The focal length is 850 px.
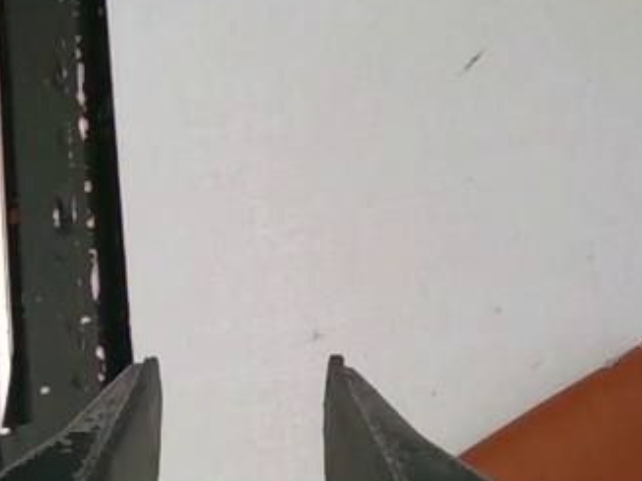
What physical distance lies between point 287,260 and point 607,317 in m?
0.133

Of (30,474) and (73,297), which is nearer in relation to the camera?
(30,474)

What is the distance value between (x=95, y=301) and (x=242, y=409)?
8.8cm

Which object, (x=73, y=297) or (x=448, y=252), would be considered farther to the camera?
(x=73, y=297)

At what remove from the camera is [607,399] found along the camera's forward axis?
31.4 cm

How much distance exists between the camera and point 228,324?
37.5 cm

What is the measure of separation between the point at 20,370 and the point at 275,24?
0.666 feet

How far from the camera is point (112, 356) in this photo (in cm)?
38.7

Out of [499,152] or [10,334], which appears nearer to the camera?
[499,152]

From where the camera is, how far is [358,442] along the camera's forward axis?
107 mm

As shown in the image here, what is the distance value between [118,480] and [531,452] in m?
0.249

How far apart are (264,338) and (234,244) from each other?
0.148 ft

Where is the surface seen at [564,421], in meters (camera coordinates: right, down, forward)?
(0.089, 0.067, 0.317)

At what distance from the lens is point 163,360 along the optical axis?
1.243ft

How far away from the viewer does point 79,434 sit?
10.5cm

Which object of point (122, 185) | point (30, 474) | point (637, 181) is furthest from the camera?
point (122, 185)

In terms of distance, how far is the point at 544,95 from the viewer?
14.18 inches

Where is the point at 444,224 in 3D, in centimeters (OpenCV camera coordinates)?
(5.1, -0.6, 36.0)

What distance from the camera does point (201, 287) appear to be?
38.1cm

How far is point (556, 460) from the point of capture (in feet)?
1.024

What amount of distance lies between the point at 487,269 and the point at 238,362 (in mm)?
114

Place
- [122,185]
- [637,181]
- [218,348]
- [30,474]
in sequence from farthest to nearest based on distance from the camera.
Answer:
[122,185] > [218,348] > [637,181] > [30,474]

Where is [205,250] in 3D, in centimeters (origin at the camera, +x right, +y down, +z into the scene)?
(-5.4, 0.5, 38.4)
